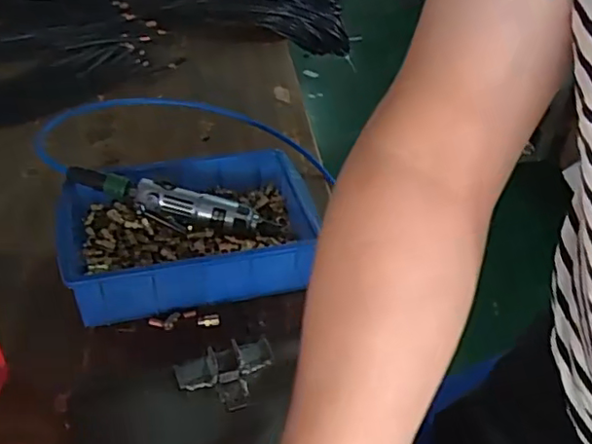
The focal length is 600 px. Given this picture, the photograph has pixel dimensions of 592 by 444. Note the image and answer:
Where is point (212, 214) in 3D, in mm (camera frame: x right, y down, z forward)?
(-101, -9, 726)

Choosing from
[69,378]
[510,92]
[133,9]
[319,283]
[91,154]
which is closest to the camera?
[510,92]

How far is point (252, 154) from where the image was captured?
790 millimetres

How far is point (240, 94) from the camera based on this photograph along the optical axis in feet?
3.65

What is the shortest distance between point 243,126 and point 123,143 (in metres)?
0.20

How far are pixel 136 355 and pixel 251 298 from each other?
0.15m

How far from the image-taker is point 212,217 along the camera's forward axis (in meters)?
0.73

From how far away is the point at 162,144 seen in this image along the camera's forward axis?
0.99 meters

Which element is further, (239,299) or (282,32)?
(282,32)

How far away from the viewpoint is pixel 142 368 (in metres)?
0.63

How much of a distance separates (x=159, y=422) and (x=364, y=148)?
0.36 m

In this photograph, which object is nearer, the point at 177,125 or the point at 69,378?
the point at 69,378

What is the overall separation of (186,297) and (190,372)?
10.6 centimetres

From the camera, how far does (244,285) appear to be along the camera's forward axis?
69.7 cm

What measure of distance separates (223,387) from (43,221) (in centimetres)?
41.0

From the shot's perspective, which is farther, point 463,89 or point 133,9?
point 133,9

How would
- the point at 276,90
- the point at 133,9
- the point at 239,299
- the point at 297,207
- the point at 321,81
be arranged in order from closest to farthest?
the point at 239,299
the point at 297,207
the point at 276,90
the point at 133,9
the point at 321,81

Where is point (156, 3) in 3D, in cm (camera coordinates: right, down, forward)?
(-30.0, -46.9, 128.1)

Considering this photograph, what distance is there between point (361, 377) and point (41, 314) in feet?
1.48

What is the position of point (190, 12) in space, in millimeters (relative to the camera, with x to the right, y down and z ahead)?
(-228, -452, 1286)

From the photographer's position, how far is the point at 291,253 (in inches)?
26.90

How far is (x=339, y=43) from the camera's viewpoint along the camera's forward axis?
1433mm

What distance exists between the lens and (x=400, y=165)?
32.6 cm
